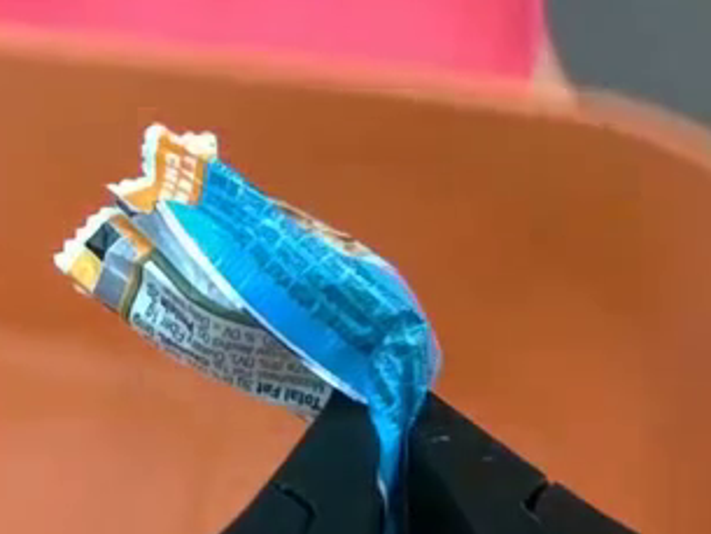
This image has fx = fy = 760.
Which has more distance from the camera: the spot at pixel (x=604, y=462) or the blue bar at (x=271, y=308)? Answer: That would be the spot at pixel (x=604, y=462).
Can you tell if the spot at pixel (x=481, y=329) is closer to the camera than the spot at pixel (x=262, y=369)? Answer: no
The spot at pixel (x=248, y=434) or the spot at pixel (x=332, y=22), farther from camera? Answer: The spot at pixel (x=332, y=22) is the more distant one.
Estimate the camera's range to the spot at pixel (x=252, y=3). Answer: Depth: 32.5 centimeters.
Checking: how far is the blue bar at (x=271, y=308) from the spot at pixel (x=262, y=369)? Answer: Just about 1.0 centimeters.
The spot at pixel (x=173, y=479) is how far from the camera? Answer: Maybe 21.2 centimeters.
